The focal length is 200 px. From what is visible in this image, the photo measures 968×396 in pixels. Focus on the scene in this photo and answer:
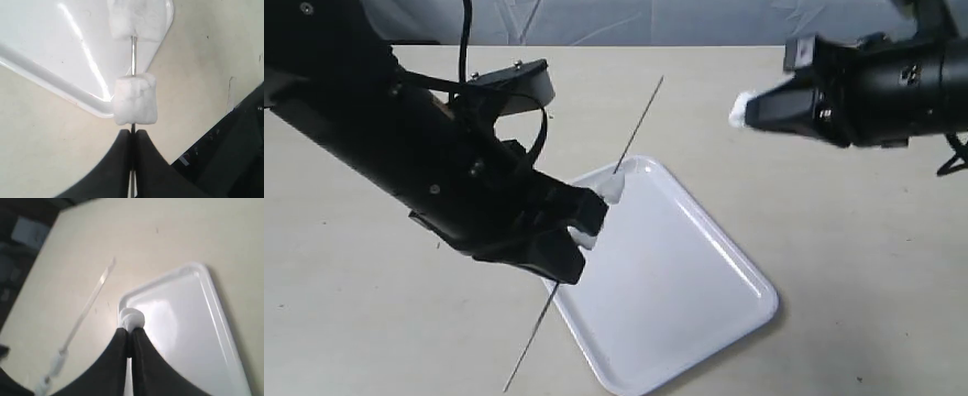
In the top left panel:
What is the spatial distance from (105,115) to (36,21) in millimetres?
133

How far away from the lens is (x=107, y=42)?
0.856ft

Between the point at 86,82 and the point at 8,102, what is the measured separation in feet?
0.279

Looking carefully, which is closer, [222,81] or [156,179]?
[156,179]

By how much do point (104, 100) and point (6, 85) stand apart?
0.360ft

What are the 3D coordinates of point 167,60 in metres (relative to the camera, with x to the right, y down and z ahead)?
(0.057, -0.045, 0.313)

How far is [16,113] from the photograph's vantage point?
22.0 centimetres

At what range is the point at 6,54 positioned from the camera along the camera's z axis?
20.9 cm

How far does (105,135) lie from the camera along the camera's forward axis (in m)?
0.271

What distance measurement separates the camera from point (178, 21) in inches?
12.45

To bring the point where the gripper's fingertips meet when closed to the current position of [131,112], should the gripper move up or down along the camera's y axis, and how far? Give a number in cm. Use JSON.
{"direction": "up", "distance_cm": 2.0}

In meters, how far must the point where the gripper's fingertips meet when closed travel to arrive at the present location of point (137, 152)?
0.028

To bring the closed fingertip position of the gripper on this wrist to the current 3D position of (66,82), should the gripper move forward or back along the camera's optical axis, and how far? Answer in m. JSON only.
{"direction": "forward", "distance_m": 0.120}

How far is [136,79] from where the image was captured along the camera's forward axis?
109 mm

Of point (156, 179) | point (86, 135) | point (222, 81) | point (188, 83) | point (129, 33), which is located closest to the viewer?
point (156, 179)

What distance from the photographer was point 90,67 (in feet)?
0.831

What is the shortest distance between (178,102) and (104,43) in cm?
15.5

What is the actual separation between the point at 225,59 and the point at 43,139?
329mm

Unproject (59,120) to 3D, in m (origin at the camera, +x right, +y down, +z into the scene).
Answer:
(-0.085, 0.036, 0.241)

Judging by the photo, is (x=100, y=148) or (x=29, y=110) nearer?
(x=29, y=110)

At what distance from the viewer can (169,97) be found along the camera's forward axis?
32.0cm

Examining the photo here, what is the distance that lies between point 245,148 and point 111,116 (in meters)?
0.312

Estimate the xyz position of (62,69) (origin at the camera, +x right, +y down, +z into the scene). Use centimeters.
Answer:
(-8.0, -2.3, 23.7)

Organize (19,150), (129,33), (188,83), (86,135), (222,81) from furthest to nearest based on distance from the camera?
(222,81), (188,83), (86,135), (19,150), (129,33)

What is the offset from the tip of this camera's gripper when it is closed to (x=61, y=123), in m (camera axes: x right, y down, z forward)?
(-0.085, 0.009, 0.123)

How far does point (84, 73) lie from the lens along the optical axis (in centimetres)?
25.0
